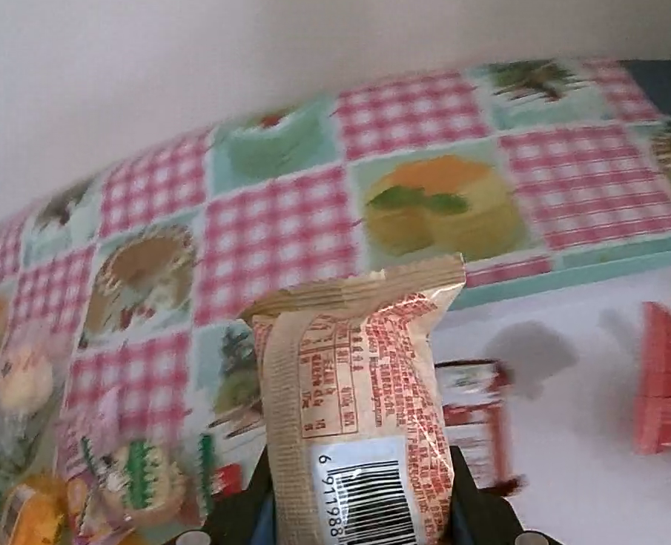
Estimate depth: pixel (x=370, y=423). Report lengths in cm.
9.0
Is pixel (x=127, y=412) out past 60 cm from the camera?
No.
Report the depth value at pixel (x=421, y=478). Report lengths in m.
0.088
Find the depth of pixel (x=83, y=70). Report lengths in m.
0.389
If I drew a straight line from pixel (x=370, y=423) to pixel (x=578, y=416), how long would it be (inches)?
6.7
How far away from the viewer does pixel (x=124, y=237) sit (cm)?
39.1
